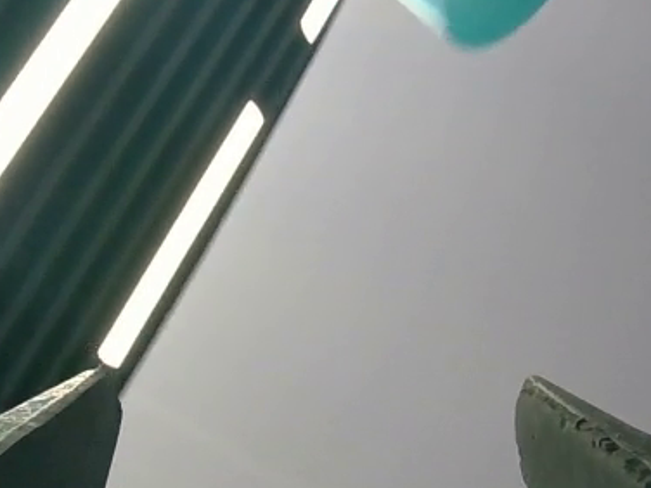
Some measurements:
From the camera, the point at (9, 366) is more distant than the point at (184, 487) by 136 centimetres.
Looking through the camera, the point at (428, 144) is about 85 centimetres away.
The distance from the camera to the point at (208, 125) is 264 centimetres.
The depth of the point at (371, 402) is 73 centimetres.
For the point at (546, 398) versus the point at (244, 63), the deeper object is the point at (244, 63).
